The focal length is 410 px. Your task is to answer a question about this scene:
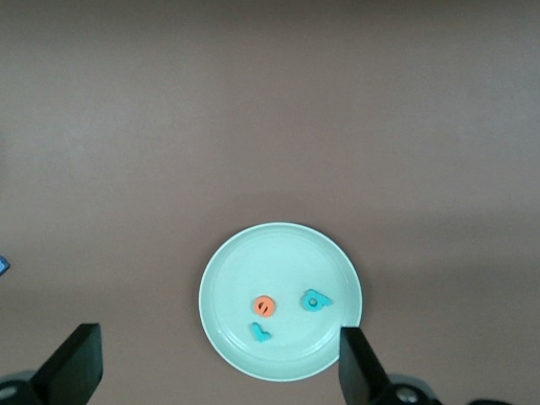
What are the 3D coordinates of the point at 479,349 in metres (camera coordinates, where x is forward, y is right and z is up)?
(0.523, 0.262, -0.183)

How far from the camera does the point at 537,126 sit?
49.6cm

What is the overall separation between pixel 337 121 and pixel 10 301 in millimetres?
490

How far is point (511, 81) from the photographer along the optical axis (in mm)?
491

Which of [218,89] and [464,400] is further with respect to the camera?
[464,400]

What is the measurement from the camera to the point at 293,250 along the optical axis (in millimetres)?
509

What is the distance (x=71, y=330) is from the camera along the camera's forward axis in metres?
0.531

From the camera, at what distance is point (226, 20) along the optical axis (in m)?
0.488

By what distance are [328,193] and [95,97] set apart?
31.7 centimetres

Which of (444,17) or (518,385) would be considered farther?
(518,385)

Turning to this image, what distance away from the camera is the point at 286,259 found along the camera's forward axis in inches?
20.11

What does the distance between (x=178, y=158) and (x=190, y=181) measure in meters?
0.033

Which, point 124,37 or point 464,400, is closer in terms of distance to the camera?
point 124,37

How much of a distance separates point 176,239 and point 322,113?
9.54 inches

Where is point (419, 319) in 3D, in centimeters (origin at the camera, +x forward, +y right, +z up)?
(52.1, 18.7, -14.7)

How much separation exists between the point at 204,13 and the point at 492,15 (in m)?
0.346

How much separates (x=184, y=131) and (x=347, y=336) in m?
0.408

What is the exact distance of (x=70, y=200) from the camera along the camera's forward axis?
0.513 metres

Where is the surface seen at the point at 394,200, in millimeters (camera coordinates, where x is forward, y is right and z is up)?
(507, 152, 3)

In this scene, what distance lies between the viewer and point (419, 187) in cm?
50.5

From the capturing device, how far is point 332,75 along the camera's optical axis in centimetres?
49.3
